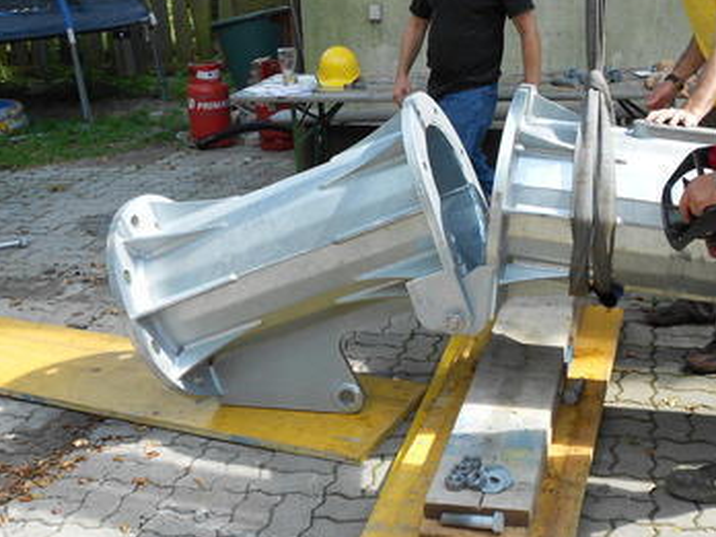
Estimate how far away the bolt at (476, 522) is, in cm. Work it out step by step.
Endpoints: (440, 523), (505, 522)
Physical size ≈ 15.7 cm
Apparent size = √((505 - 440)² + (523 - 522)²) = 65 px
Focal length ≈ 990 px
Depth = focal length × physical size / apparent size = 990 × 15.7 / 65 = 239.1 cm
